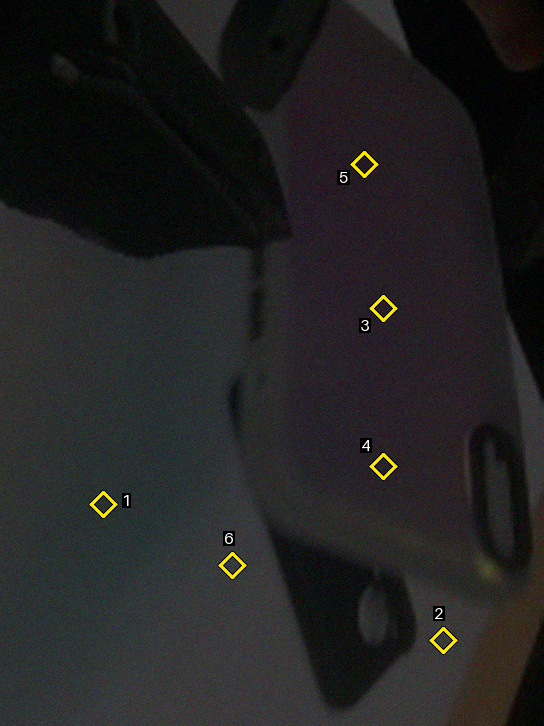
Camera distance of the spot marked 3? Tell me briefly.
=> The depth is 6.6 inches.
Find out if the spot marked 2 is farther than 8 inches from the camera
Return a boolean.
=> true
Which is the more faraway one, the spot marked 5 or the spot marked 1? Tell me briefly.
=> Probably the spot marked 1.
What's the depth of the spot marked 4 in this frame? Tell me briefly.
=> Somewhere near 5.7 inches.
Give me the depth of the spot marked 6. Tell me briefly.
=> Its depth is about 13.3 inches.
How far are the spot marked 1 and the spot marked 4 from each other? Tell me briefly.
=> approx 6.9 inches
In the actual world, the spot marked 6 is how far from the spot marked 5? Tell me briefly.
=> It's about 7.9 inches.
